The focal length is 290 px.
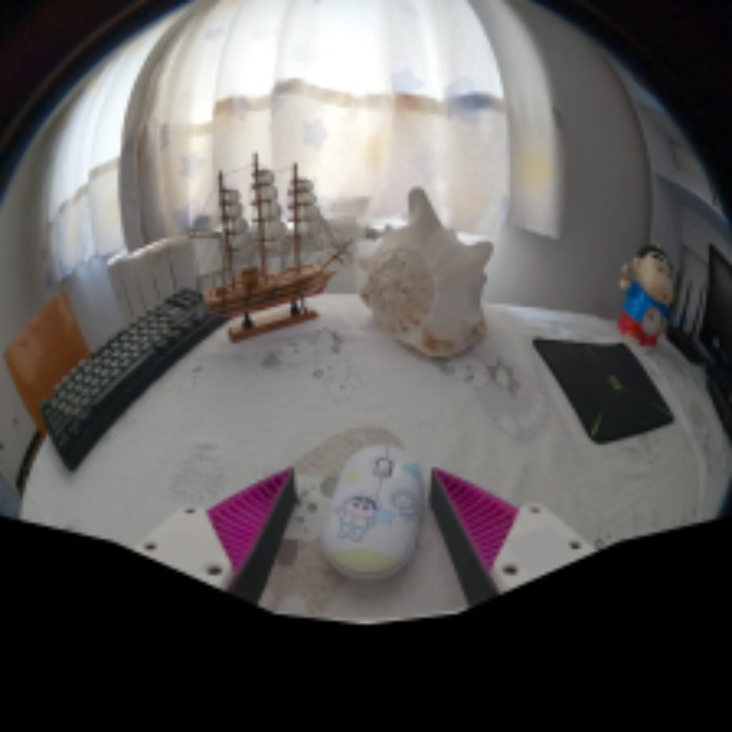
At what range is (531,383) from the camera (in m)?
0.30

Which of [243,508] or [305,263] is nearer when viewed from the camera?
[243,508]

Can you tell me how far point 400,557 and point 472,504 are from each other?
2.31 inches

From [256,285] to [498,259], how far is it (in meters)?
0.60

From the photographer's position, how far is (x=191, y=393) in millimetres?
272

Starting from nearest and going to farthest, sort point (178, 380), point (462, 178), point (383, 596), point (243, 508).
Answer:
point (243, 508) < point (383, 596) < point (178, 380) < point (462, 178)

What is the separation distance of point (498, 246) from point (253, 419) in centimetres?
67.9

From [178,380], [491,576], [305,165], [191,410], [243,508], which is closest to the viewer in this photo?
[491,576]

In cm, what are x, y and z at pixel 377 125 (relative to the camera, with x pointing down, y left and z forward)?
(-54.1, -2.5, 47.3)

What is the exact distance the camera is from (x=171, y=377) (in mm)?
291

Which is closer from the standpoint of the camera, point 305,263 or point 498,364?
point 498,364

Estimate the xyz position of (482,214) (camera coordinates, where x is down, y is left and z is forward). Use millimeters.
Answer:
(-294, -225, 468)

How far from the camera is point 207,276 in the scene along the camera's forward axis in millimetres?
299

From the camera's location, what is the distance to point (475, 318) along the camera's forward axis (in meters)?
0.33

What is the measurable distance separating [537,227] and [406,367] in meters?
0.54

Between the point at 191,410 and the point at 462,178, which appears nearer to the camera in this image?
the point at 191,410

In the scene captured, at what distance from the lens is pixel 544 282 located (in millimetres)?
661

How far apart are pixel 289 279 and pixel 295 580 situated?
338mm

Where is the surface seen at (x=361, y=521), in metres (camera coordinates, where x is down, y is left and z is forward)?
(0.093, 0.003, 0.153)

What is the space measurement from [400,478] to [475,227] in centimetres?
50.4

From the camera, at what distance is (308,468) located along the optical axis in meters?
0.21

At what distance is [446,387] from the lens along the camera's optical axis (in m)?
0.29

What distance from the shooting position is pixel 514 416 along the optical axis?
0.26m
